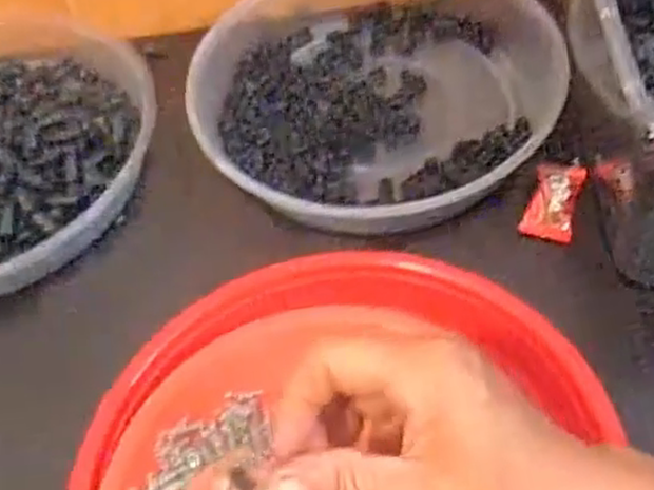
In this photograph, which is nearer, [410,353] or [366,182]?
[410,353]

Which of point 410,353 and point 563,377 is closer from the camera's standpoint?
point 410,353

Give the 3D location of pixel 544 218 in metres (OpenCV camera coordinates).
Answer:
(0.122, -0.015, 0.438)

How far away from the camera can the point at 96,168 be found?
49.5 centimetres

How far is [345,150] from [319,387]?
248mm

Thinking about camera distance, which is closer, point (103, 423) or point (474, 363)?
point (474, 363)

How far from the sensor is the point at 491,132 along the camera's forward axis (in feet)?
1.60

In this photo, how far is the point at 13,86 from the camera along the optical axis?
0.56 m

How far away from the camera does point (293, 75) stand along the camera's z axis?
0.54 m

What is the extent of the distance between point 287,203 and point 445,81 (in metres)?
0.15

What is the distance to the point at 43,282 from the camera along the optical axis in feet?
1.55

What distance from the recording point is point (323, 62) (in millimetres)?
542

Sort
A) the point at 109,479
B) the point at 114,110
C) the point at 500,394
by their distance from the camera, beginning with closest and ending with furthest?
the point at 500,394
the point at 109,479
the point at 114,110

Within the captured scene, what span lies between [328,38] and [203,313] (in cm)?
23.8

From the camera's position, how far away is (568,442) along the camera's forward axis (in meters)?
0.26

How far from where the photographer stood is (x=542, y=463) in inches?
10.01

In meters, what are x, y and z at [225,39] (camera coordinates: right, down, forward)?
(-0.067, -0.136, 0.525)

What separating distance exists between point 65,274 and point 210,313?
114 mm

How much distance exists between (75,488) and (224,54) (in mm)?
290

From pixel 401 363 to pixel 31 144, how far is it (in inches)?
13.05

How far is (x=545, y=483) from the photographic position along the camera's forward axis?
25.2 cm

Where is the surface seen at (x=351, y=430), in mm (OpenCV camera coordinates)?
(9, 69, 295)

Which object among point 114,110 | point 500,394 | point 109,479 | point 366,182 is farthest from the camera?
point 114,110
